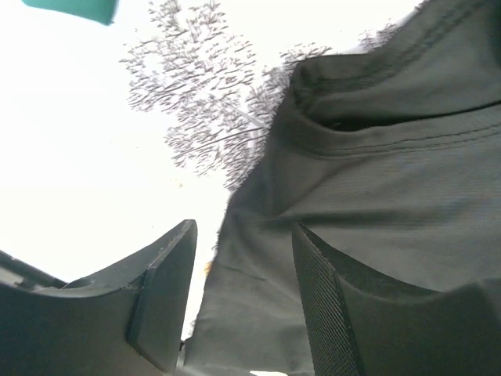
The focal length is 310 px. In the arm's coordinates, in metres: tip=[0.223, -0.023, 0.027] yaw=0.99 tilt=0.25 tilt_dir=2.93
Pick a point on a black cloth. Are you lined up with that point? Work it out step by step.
Black cloth: pixel (381, 158)
Where the gripper would land: (244, 207)
Offset right in the image ≈ 0.060 m
Offset up in the image ≈ 0.037 m
Image right, in the arm's axes = (cos(yaw), sin(yaw)) = (cos(0.99), sin(0.99)) = (0.549, 0.836)
Image up, in the arm's axes = (-sin(yaw), cos(yaw)) = (-0.836, 0.549)
Move = offset right * image right + offset up * image up = 0.060 * (0.549, 0.836) + 0.037 * (-0.836, 0.549) = (0.002, 0.070) m
Goal = tip + move = (0.223, -0.023) + (0.002, 0.070) = (0.225, 0.047) m
Length of the move = sqrt(0.002^2 + 0.070^2) = 0.070 m
Lined up (within 0.02 m)? 0.070 >= 0.02, so no
